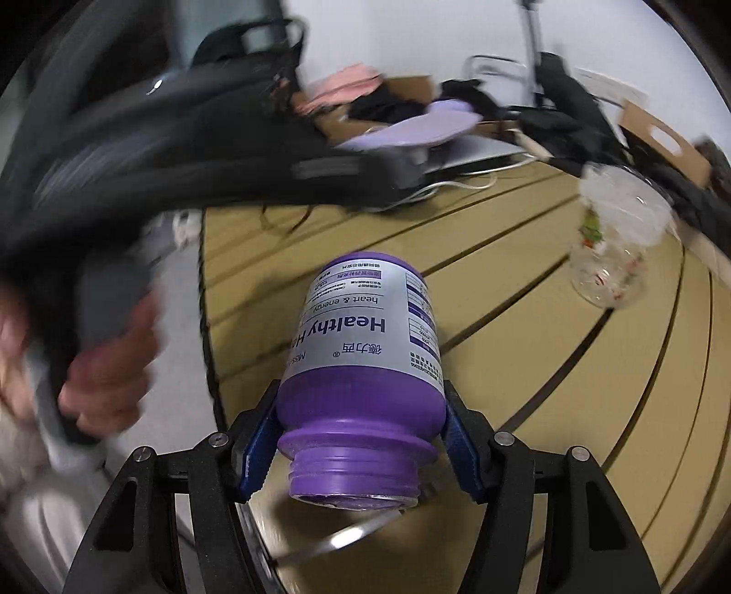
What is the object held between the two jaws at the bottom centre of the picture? An upside-down purple bottle
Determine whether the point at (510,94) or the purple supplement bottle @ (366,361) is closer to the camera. The purple supplement bottle @ (366,361).
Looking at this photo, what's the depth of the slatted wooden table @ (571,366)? About 12.7 centimeters.
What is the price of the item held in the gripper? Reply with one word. Unknown
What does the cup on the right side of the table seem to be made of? It seems to be made of clear plastic.
